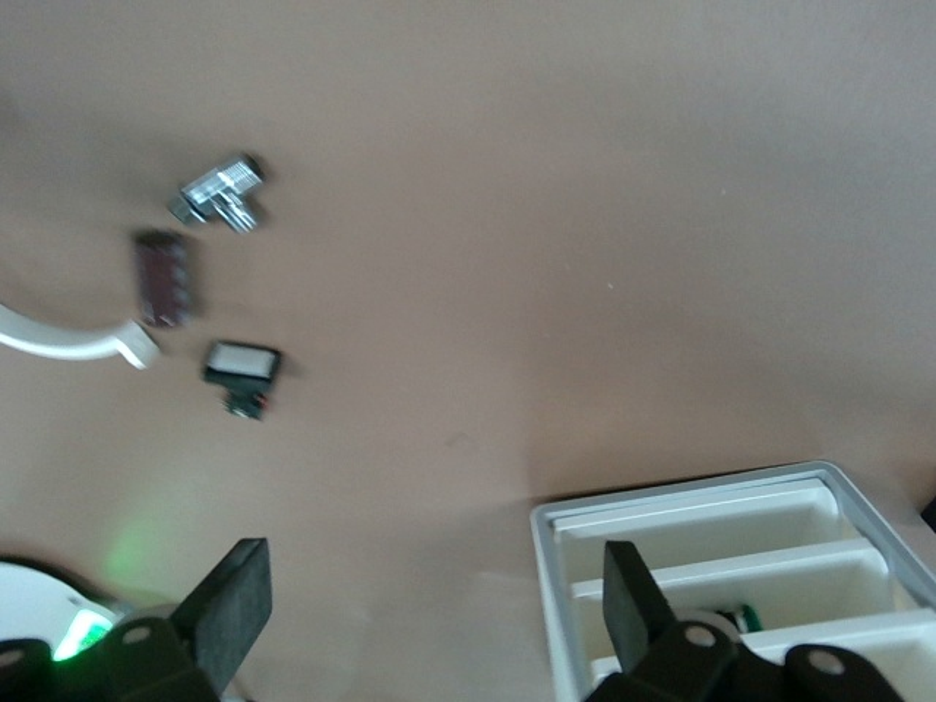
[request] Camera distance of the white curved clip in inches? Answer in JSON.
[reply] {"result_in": 15.6}
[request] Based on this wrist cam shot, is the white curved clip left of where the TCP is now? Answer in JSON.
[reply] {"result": true}
